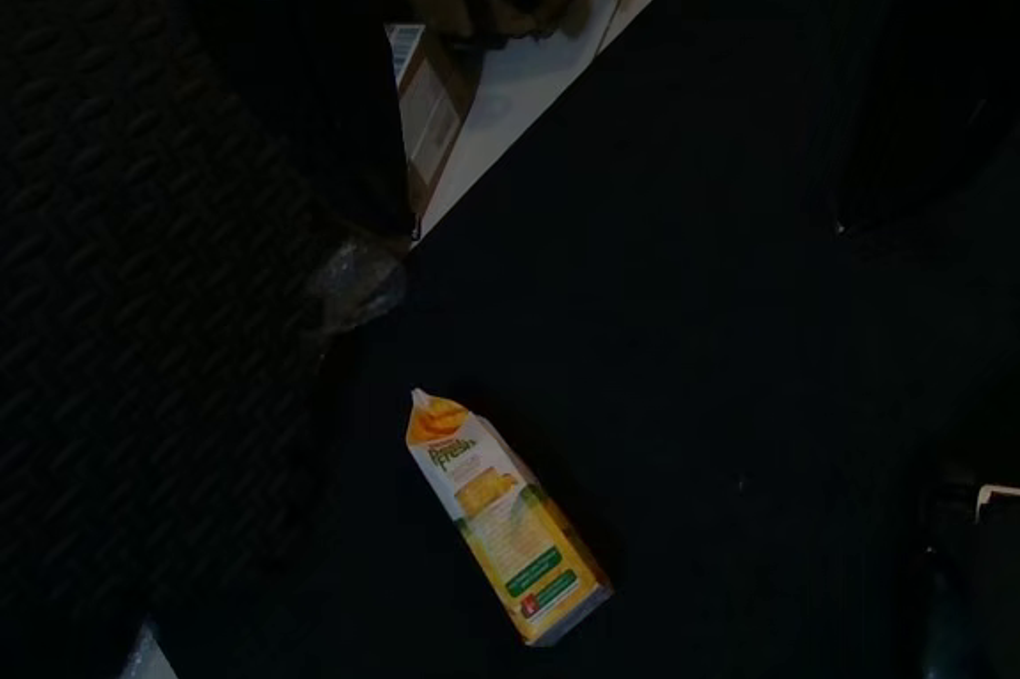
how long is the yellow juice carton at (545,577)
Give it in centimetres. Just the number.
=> 21.6
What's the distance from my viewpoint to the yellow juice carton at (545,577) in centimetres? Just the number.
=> 52.3
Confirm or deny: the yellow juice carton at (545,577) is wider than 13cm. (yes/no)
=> No.
